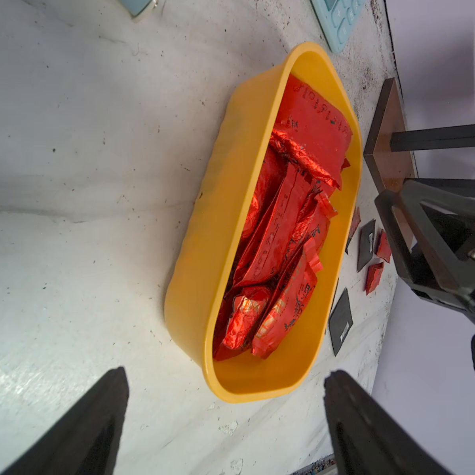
**Say how far the tool tip is from the reddish-brown sachet located at column 298, row 285. Measure in cm. Reply in plain English.**
16 cm from the fingertips.

